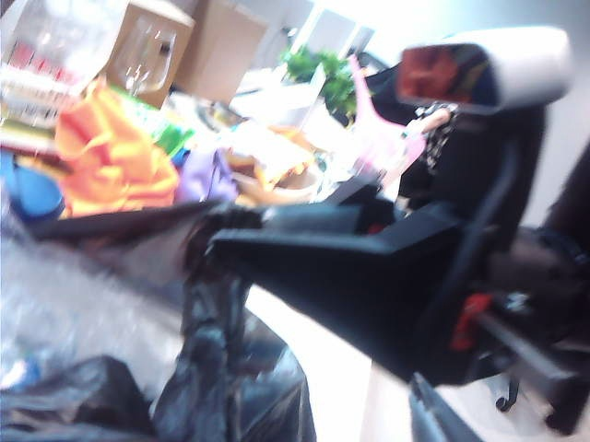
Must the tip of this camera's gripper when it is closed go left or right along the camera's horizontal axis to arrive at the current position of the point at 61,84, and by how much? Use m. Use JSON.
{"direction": "left", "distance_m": 0.304}

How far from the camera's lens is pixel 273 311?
624mm

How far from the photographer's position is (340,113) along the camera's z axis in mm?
1244

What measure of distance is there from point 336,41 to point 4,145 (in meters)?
2.346

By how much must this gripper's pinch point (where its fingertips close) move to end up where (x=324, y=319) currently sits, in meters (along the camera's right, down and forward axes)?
(0.017, -0.004, 0.049)

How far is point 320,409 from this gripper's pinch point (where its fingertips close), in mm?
475

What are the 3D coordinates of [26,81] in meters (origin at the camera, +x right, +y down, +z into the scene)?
(-0.341, -0.174, 0.518)

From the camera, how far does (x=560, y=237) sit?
19.8 cm

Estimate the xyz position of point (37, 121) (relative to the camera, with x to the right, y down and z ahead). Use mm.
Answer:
(-342, -131, 542)

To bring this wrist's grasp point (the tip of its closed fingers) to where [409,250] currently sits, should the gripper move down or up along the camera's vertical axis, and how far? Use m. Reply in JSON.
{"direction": "up", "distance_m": 0.028}

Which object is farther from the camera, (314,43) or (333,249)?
(314,43)

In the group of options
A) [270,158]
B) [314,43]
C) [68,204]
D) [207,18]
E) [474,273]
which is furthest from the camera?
[314,43]

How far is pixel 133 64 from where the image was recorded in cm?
66.8

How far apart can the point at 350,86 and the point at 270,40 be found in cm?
48.6

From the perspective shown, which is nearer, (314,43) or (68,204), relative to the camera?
(68,204)

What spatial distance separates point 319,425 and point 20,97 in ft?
1.791

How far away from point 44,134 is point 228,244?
52.3 cm

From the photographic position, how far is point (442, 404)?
0.085 metres

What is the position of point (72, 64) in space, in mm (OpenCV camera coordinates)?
(-312, -213, 568)

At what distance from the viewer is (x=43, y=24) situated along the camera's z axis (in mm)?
524

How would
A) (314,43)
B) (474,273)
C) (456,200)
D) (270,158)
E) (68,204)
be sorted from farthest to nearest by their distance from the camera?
(314,43), (270,158), (68,204), (456,200), (474,273)

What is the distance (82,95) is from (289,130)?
0.528m

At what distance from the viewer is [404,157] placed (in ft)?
3.798

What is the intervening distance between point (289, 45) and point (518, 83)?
5.538 feet

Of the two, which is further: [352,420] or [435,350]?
[352,420]

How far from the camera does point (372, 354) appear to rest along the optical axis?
14.3 cm

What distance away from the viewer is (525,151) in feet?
0.499
